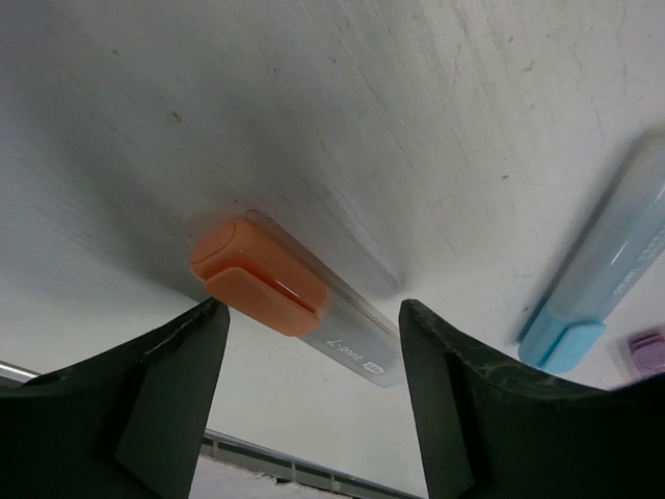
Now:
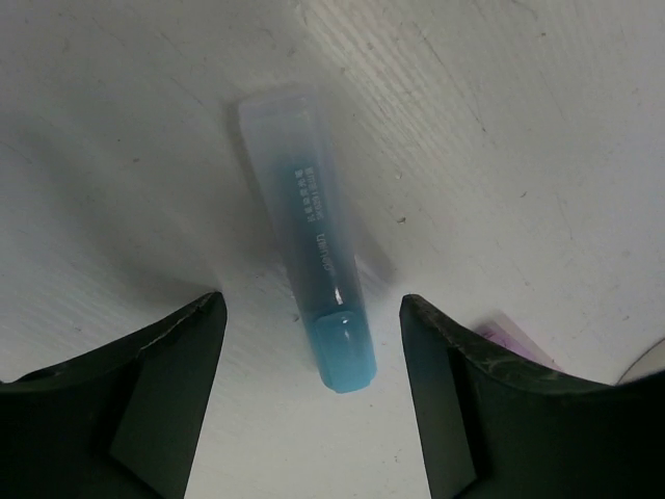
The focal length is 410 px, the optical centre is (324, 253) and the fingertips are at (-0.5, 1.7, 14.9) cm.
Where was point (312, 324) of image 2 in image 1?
[561, 327]
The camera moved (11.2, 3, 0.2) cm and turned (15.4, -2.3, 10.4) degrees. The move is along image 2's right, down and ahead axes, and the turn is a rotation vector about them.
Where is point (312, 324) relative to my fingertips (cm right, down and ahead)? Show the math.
In image 1: (561, 327)
Lens distortion: small
Corrected for the turn = (561, 327) rotated by (-15.4, 2.3, -10.4) degrees = (624, 400)
Shift in x = 624 - 312 = 312 px
Pixels from centre = 624 - 324 = 300 px
Depth = (focal length · move right - pixels from centre · move ahead) / shift = (410 · 11.2 - 300 · 0.2) / 312 = (4592 - 60) / 312 = 4532 / 312 = 14.5 cm
Right of the camera = (x - centre x) · depth / focal length = (312 - 324) · 14.5 / 410 = -0.4 cm
Down from the camera = (y - centre y) · depth / focal length = (324 - 253) · 14.5 / 410 = 2.5 cm
From the fingertips = (right, down, depth) - fingertips = (-0.4, 2.5, 14.5) - (-0.5, 1.7, 14.9) = (0.1, 0.8, -0.4) cm
Between the fingers? yes
